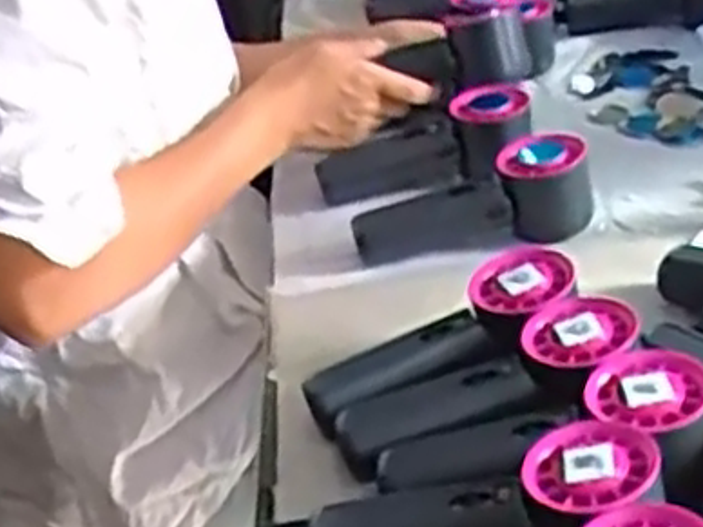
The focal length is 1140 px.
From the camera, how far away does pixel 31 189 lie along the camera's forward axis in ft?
2.187

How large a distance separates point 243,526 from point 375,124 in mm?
323

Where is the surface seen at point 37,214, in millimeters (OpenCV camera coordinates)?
(-181, -28, 675)

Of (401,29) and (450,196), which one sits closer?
(450,196)

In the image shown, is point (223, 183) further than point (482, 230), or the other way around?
point (223, 183)

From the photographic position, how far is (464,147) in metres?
0.822

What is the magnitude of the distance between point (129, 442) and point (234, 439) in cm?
8.4

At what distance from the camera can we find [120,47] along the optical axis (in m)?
0.733

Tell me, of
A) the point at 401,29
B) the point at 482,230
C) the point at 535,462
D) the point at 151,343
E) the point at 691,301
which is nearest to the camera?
the point at 535,462

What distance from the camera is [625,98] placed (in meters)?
0.929

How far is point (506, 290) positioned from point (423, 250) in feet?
0.515

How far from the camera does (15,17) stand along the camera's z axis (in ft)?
2.139

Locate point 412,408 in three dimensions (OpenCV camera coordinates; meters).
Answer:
(0.030, 0.072, 0.567)

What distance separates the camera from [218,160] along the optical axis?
0.829 meters

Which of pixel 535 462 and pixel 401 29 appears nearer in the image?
pixel 535 462

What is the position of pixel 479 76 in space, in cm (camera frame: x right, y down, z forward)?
(9.8, -14.2, 88.3)

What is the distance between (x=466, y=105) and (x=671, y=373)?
1.224 feet

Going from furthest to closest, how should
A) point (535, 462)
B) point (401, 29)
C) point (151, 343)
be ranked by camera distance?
point (401, 29), point (151, 343), point (535, 462)

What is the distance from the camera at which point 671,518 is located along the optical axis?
43.6cm

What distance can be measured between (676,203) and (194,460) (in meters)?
0.393

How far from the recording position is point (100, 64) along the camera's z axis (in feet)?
2.316

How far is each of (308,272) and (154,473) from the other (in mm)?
204

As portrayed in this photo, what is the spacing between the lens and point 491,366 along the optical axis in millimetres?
571
